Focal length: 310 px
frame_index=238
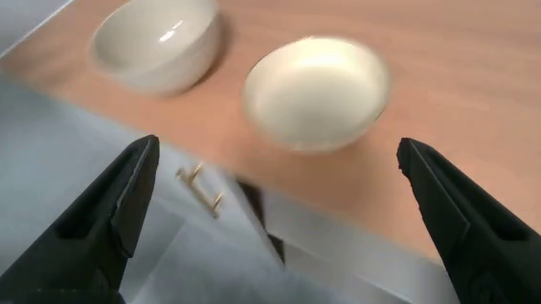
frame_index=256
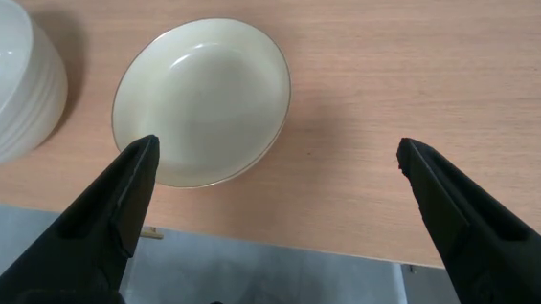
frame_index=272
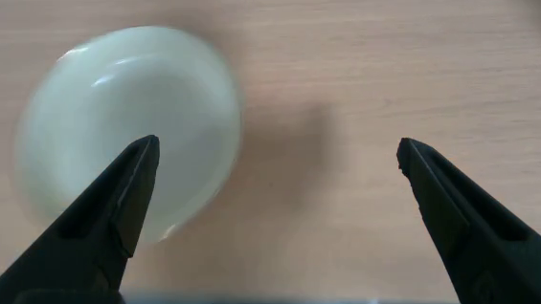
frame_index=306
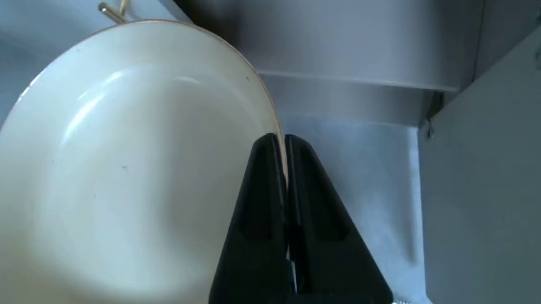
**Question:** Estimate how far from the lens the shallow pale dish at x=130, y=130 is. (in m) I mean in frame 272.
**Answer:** approx. 0.217 metres

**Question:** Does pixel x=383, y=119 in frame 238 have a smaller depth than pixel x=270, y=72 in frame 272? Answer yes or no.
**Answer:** no

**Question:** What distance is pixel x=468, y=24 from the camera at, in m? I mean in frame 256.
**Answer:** approx. 0.264 metres

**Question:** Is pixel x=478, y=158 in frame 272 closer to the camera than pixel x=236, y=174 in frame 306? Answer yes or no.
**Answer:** no

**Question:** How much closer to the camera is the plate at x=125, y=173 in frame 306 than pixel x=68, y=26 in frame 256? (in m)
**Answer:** 0.167 metres

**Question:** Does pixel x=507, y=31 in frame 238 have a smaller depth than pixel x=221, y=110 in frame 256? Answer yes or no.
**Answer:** no

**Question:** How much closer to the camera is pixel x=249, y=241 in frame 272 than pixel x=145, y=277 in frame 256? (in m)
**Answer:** 0.832 metres

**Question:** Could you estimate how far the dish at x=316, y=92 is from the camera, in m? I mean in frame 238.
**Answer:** approx. 0.327 metres

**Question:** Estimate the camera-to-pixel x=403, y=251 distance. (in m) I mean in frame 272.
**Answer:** approx. 0.183 metres

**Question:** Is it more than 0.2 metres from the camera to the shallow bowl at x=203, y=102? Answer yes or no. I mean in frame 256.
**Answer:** yes

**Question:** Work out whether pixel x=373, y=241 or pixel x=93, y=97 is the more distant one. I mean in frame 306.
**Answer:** pixel x=373, y=241

